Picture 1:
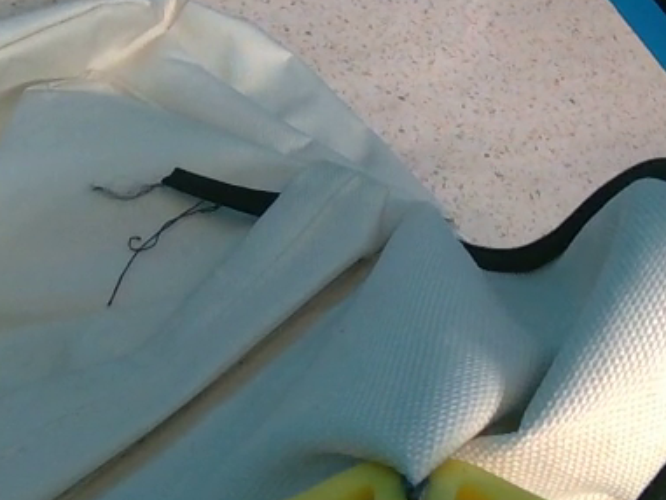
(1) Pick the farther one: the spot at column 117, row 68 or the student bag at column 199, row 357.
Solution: spot at column 117, row 68
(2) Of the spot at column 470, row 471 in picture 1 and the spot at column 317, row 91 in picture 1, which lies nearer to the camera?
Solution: spot at column 470, row 471 in picture 1
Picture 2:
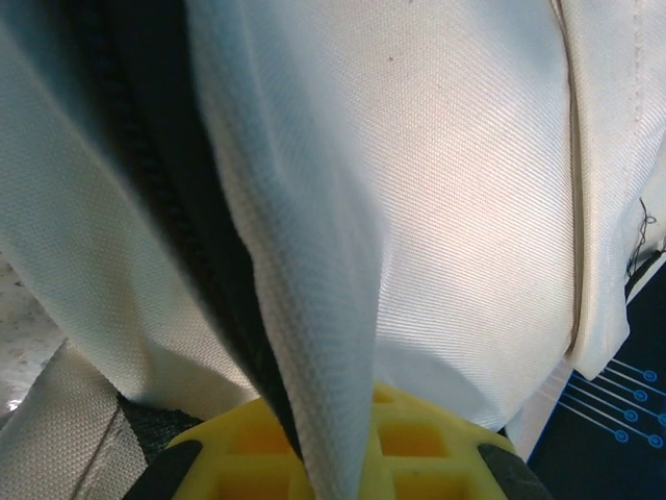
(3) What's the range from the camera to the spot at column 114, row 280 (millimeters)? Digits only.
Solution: 90
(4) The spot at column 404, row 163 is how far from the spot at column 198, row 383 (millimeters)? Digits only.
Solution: 80
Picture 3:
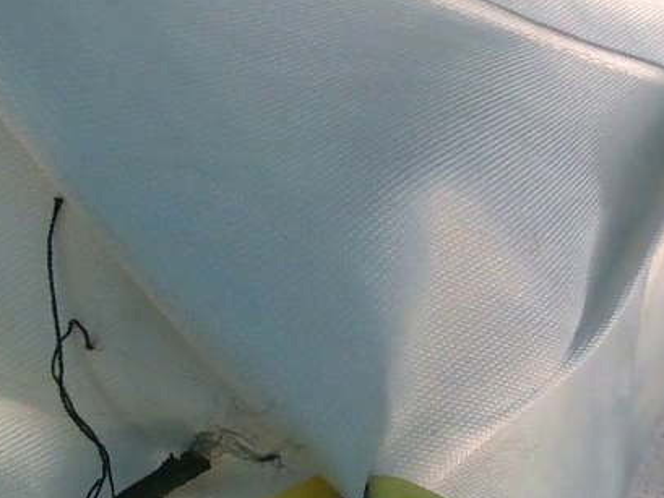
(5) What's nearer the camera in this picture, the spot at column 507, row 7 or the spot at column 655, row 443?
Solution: spot at column 507, row 7
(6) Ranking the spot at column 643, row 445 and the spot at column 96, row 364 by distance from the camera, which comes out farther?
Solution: spot at column 643, row 445
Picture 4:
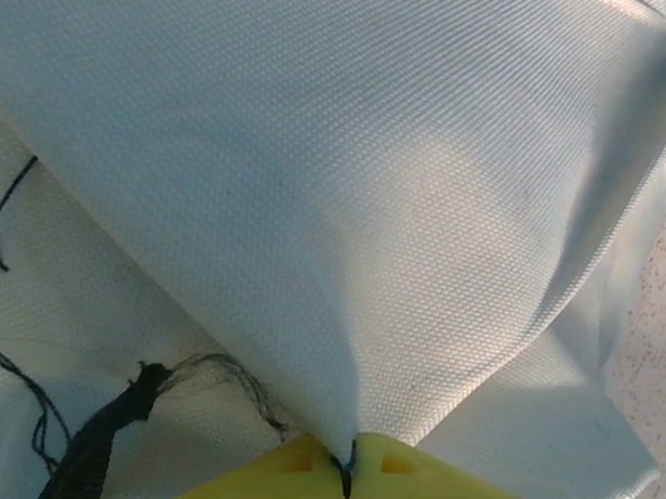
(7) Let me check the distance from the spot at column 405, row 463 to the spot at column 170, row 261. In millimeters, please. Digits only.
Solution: 46
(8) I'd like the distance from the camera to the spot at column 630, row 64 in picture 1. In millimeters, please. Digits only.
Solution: 519
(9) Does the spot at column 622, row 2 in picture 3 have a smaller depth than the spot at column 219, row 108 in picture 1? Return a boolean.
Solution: true
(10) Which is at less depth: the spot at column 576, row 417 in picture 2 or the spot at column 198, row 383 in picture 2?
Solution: spot at column 198, row 383 in picture 2
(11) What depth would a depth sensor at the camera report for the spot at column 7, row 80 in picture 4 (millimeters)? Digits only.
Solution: 90
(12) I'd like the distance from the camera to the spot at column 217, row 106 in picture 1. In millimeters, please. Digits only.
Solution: 371
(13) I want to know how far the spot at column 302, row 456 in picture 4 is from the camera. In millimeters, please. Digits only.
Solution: 81
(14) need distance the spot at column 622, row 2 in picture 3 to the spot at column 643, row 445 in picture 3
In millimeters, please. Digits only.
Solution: 206
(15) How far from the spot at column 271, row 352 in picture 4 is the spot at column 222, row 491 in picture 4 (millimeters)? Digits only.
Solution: 23
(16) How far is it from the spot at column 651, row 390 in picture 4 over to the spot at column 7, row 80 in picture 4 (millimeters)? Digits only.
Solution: 388
